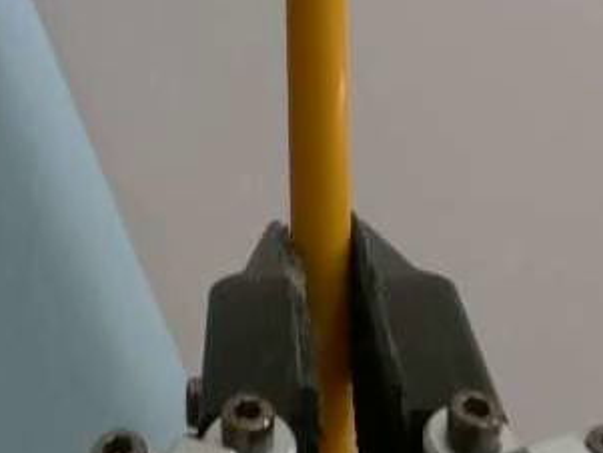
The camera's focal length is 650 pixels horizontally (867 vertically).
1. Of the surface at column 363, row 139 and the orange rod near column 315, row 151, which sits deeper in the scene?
surface at column 363, row 139
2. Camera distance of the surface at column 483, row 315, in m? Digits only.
0.658
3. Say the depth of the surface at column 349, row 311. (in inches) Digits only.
4.9
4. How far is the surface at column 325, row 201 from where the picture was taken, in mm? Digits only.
122
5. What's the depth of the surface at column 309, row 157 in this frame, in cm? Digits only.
12.2
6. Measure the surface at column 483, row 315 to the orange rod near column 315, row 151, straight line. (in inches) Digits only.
22.4
